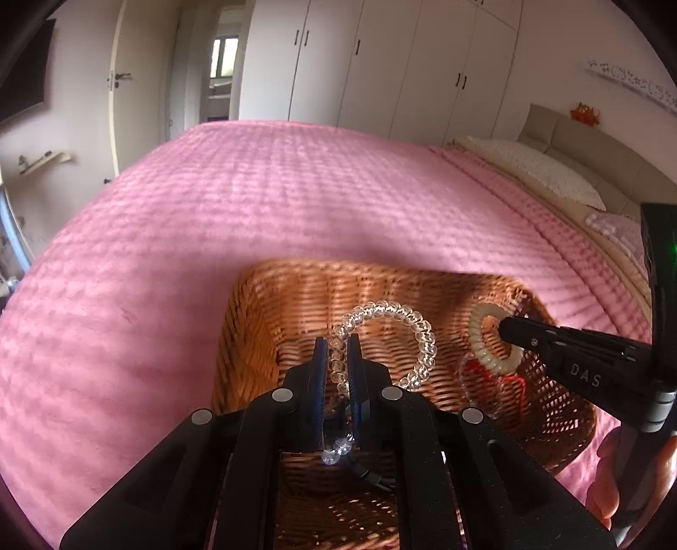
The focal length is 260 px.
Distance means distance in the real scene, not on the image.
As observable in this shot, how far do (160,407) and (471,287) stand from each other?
0.921 feet

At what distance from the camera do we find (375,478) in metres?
0.112

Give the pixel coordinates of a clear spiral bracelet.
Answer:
[393,334]

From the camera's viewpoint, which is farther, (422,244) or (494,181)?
(494,181)

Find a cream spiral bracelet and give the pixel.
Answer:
(486, 339)

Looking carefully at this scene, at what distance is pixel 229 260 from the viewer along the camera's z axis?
262mm

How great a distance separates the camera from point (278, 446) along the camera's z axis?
6.3 centimetres

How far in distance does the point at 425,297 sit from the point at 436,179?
1.905 feet

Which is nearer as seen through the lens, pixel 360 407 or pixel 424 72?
pixel 360 407

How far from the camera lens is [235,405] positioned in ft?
0.357

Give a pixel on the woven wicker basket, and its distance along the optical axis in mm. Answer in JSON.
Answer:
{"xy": [262, 296], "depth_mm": 180}

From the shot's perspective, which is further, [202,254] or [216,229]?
[216,229]

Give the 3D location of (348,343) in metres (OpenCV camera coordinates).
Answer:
(0.004, 0.029, 0.115)

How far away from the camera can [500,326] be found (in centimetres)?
16.5

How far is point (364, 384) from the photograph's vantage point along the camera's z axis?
8.5 centimetres

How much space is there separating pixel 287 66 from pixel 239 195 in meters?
1.575

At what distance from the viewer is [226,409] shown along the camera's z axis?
0.103 metres

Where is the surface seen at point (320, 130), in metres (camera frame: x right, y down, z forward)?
(-0.075, -0.602, 0.922)

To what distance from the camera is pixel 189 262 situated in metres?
0.247

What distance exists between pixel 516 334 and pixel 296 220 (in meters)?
0.293
